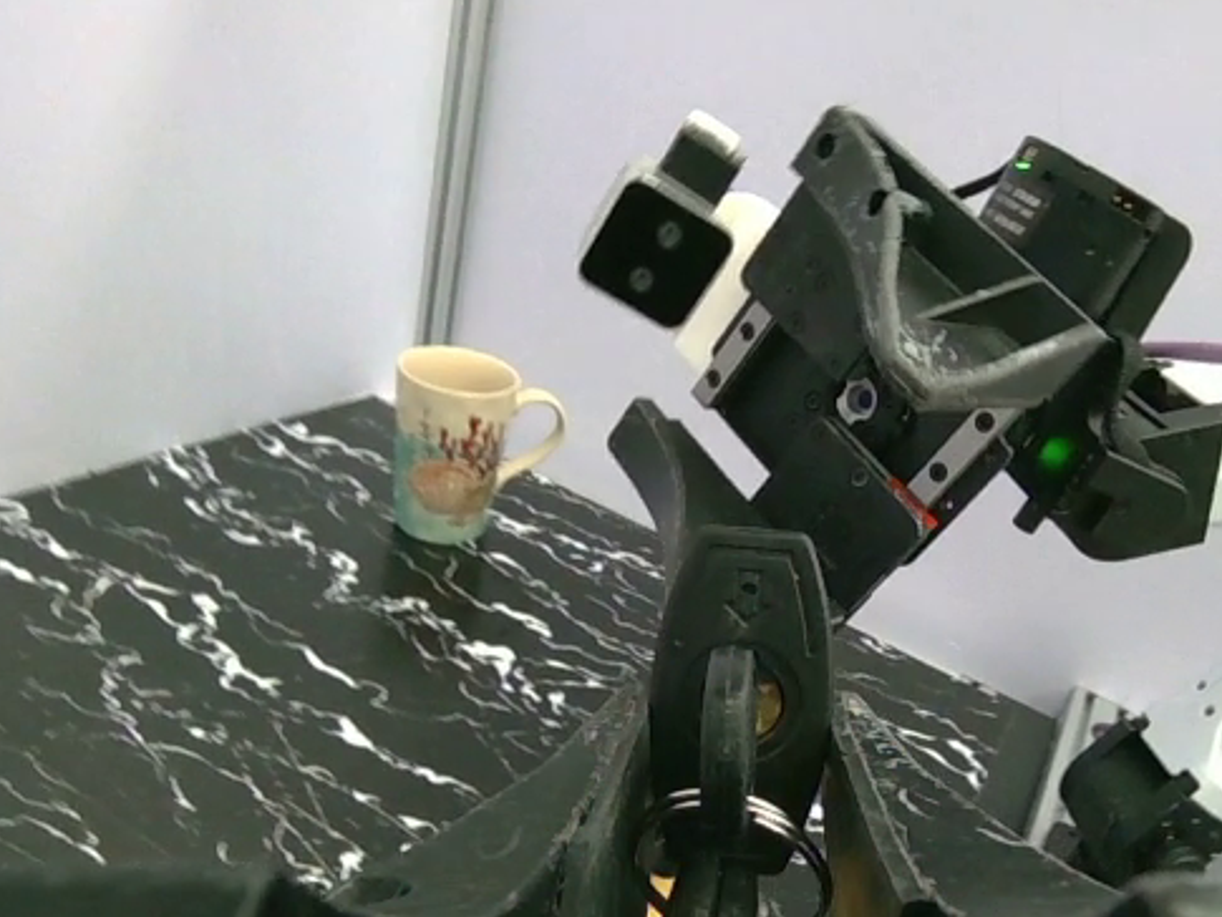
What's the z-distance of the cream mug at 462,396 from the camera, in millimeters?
roughly 728 mm
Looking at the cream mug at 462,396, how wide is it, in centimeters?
roughly 13.0 cm
